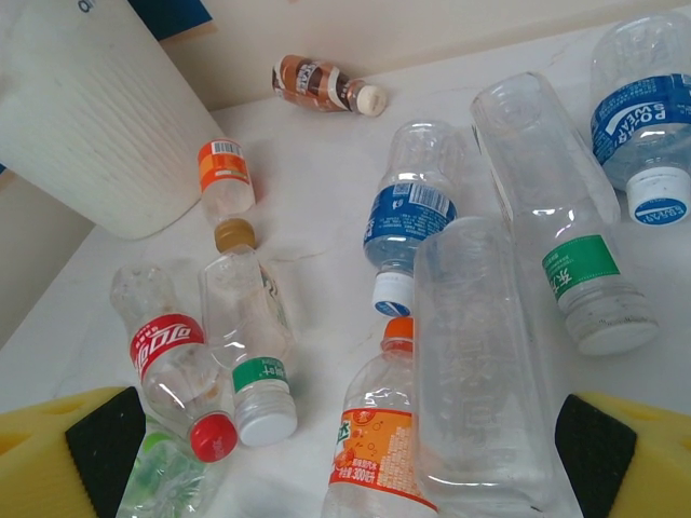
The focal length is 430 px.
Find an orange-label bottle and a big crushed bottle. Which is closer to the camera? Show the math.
Orange-label bottle: at (373, 458), depth: about 21.6 cm
Big crushed bottle: at (536, 150), depth: about 28.0 cm
Compare the depths: 21.6 < 28.0
Answer: orange-label bottle
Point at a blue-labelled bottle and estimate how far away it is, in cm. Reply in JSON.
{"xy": [414, 205], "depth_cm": 29.6}
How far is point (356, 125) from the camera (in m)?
0.497
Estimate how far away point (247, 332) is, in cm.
31.8
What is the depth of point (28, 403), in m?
0.478
